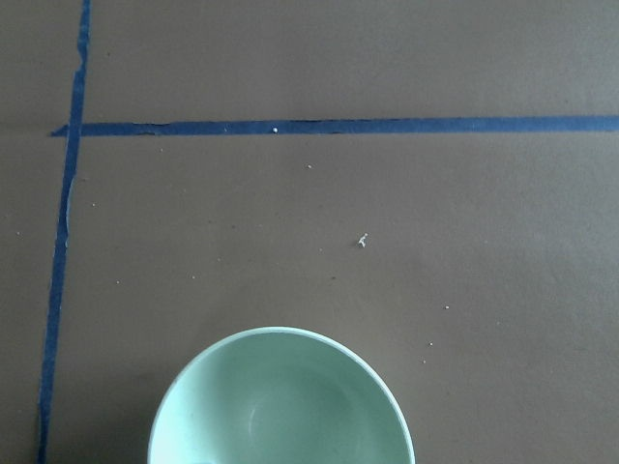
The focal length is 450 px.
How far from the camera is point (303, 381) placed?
0.277m

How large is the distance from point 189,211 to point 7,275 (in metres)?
0.141

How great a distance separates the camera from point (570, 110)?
282 mm

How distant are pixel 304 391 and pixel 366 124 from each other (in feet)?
0.579

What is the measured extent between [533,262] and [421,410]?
4.50 inches

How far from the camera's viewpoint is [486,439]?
268 millimetres

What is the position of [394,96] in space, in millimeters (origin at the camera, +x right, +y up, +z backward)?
(55, 89, -297)

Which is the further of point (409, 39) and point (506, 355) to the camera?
point (409, 39)

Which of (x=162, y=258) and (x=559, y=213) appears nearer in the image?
(x=559, y=213)

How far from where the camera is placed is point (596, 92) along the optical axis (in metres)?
0.281

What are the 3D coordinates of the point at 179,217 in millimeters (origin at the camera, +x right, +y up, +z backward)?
(-90, 9, -307)

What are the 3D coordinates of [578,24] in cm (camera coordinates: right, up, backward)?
(17.3, 13.3, -28.7)

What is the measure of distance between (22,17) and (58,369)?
264mm

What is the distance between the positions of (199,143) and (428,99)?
0.517 ft

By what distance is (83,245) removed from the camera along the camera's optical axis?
313 mm

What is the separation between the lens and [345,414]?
27.0 centimetres

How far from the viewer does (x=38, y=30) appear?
1.104ft

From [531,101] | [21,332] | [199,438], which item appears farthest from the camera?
[21,332]

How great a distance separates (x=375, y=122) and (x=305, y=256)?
10.1cm

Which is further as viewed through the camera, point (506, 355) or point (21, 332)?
point (21, 332)

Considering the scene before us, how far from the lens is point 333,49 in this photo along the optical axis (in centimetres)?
30.5

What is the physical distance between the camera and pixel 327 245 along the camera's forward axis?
0.292 meters

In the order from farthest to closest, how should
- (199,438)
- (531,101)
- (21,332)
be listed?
1. (21,332)
2. (531,101)
3. (199,438)
